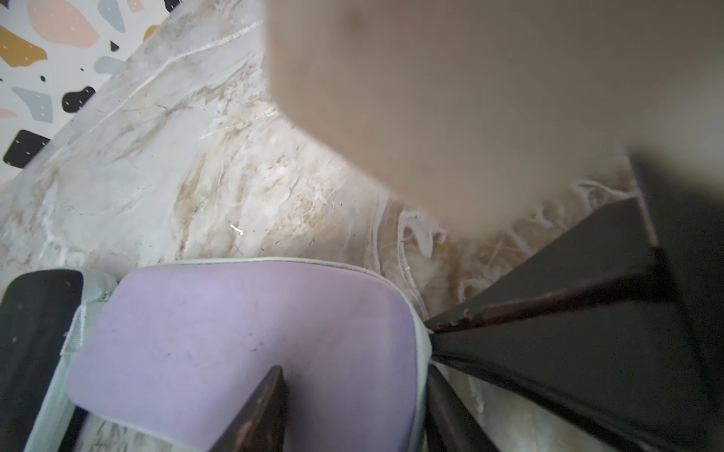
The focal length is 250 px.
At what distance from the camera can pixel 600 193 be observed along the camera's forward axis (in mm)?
121

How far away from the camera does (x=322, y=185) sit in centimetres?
17.0

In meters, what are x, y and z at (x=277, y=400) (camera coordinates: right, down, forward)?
(-0.025, 0.049, 0.079)

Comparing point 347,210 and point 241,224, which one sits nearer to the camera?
point 347,210

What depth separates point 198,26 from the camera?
0.31 meters

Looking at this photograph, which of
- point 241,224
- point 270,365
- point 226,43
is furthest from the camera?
point 226,43

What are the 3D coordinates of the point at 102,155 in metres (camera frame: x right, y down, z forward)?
(-0.271, -0.080, 0.269)

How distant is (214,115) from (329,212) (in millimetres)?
165

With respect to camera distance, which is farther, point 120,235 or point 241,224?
point 120,235

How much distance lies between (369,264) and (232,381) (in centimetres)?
8.0

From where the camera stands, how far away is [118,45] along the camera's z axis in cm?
37.6

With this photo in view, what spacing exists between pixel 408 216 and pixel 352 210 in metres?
0.04

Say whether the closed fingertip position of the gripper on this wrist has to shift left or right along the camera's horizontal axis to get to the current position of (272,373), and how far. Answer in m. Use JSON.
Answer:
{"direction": "left", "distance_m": 0.029}

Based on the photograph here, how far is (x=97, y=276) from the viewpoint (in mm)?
179

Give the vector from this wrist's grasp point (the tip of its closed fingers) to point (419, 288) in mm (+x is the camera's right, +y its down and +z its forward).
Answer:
(31, -25, 34)

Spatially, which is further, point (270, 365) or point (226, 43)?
point (226, 43)

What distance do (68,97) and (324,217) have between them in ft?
1.51

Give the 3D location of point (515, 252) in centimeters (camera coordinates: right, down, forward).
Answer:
(7.7, 0.8, 12.3)

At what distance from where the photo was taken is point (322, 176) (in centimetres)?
17.3

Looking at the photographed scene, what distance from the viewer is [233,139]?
8.48 inches

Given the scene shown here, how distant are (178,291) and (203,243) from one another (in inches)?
2.79

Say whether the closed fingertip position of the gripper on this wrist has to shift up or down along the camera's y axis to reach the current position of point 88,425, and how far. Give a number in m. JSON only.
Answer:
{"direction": "down", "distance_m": 0.060}

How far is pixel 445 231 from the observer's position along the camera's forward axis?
5.35 inches

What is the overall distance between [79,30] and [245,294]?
505 mm

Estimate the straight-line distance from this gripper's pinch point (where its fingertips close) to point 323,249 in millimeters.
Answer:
74

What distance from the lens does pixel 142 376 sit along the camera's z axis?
0.11 meters

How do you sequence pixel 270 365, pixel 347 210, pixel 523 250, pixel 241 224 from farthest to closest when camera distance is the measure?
pixel 241 224 → pixel 347 210 → pixel 523 250 → pixel 270 365
